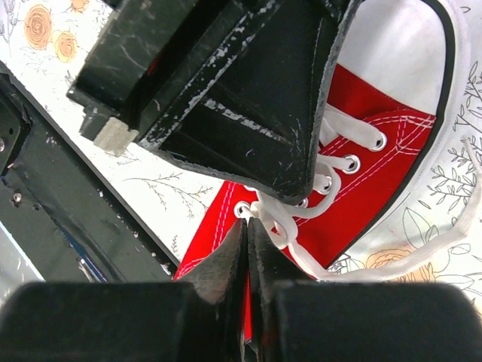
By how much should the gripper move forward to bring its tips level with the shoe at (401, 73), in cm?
Around 4.9 cm forward.
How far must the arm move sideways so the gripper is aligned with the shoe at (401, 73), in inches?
From here, 2.7 in to the right.
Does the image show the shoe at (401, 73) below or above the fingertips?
In the image, the shoe at (401, 73) is above the fingertips.
